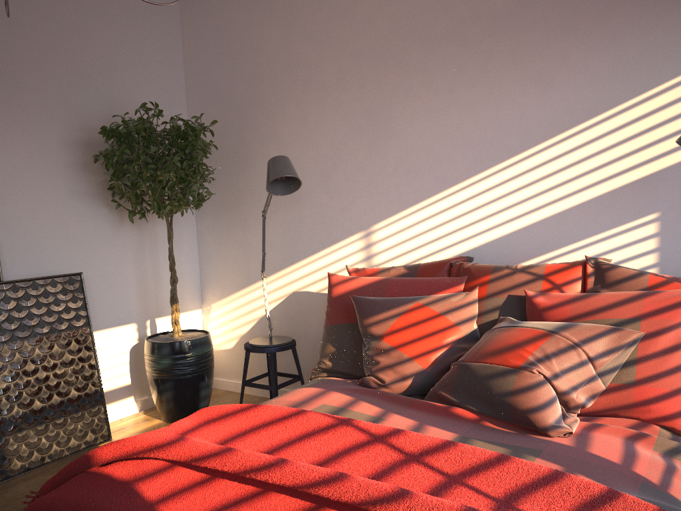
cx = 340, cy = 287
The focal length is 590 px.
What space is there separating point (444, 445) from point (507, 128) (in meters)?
1.97

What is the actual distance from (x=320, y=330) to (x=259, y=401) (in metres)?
0.72

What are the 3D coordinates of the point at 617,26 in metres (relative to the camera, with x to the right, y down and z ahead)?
(1.28, -1.21, 2.72)

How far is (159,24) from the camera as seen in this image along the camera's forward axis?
410 cm

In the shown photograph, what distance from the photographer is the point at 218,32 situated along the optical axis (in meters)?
4.06

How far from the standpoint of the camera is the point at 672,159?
267cm

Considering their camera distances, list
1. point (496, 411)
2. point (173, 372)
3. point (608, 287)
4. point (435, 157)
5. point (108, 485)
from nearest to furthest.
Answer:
point (108, 485) → point (496, 411) → point (608, 287) → point (435, 157) → point (173, 372)

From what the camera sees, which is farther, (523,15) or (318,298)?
(318,298)

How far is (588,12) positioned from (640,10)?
0.23 m

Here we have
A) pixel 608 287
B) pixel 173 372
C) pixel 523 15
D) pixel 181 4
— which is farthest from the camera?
pixel 181 4

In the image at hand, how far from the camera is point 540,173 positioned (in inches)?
118

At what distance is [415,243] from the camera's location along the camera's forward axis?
344 cm

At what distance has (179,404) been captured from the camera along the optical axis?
147 inches

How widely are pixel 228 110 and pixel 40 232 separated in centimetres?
149

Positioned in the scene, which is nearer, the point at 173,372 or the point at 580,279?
the point at 580,279

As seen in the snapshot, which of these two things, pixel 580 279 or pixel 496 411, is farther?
pixel 580 279

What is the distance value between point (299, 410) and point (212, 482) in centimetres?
41

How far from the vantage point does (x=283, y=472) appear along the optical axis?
4.96 ft

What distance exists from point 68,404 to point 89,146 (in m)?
1.59

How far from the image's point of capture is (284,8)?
373 cm

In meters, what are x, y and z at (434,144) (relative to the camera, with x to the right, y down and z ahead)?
(0.53, -0.80, 3.29)

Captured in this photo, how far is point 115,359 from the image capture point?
153 inches

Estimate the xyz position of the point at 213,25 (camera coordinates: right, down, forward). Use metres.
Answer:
(-0.88, -1.81, 4.08)
